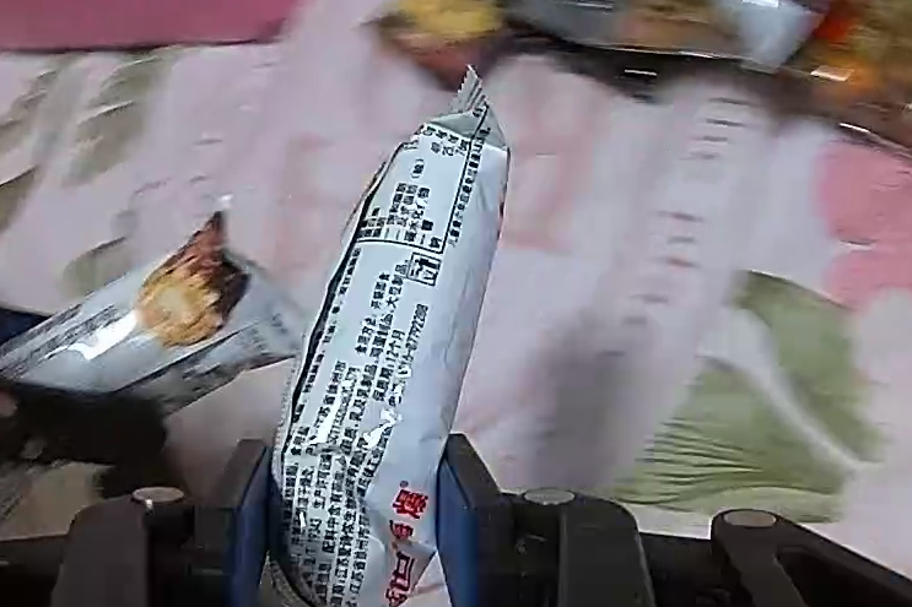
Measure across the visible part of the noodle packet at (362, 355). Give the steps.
Real size ≈ 2.4 cm
Edge pixels: (305, 344), (463, 376)
Apparent size = sqrt((463 - 305)^2 + (376 - 344)^2) = 161 px
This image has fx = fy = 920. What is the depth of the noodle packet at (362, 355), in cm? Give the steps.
Depth = focal length * real size / apparent size = 920 * 2.4 / 161 = 13.7 cm
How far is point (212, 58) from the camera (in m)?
0.416
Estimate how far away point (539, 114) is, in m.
0.313
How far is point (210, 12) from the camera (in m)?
0.394
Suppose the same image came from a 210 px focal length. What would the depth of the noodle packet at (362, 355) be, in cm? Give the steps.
Depth = focal length * real size / apparent size = 210 * 2.4 / 161 = 3.1 cm
